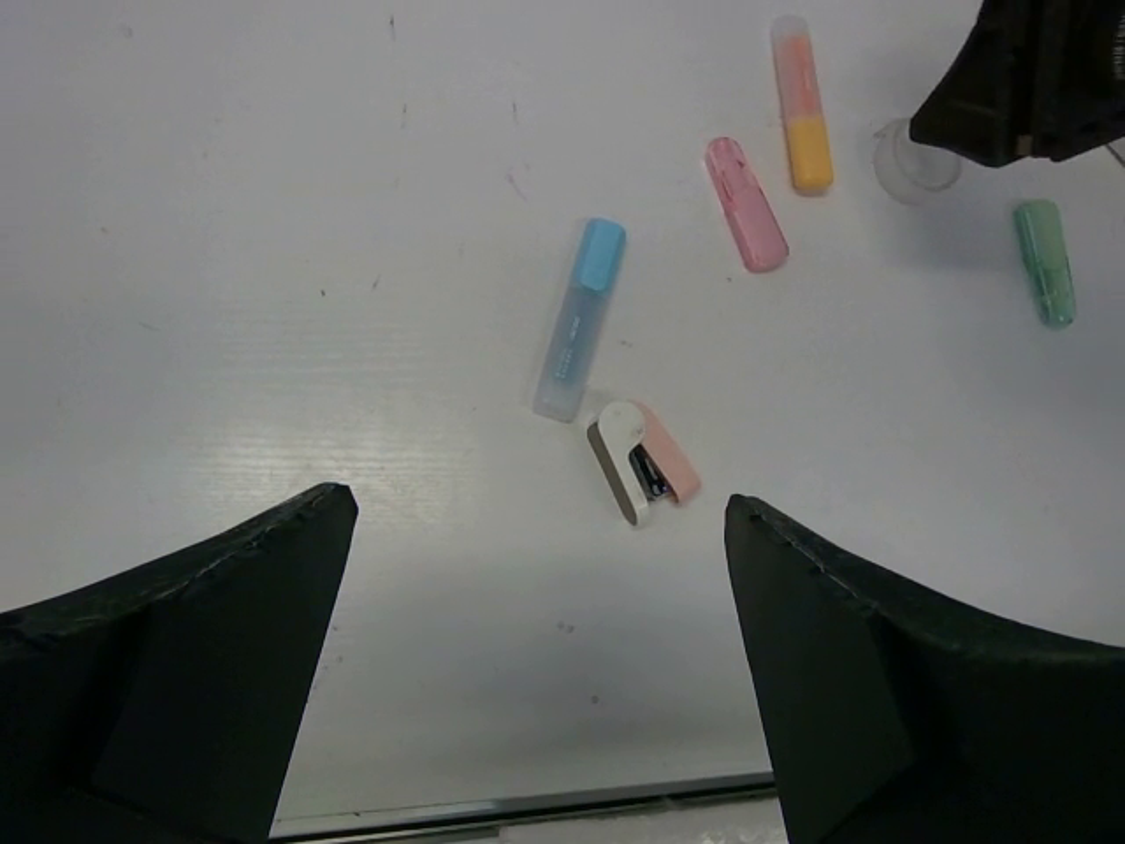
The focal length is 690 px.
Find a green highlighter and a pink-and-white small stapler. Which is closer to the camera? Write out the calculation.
Green highlighter: pixel (1037, 218), depth ≈ 44.6 cm
Pink-and-white small stapler: pixel (645, 466), depth ≈ 36.3 cm
Depths: 36.3 < 44.6
Closer to the camera: pink-and-white small stapler
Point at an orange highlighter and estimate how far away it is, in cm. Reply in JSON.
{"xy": [802, 113], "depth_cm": 42.1}
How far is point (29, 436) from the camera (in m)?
0.333
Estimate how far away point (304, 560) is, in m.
0.125
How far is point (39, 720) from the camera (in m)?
0.063
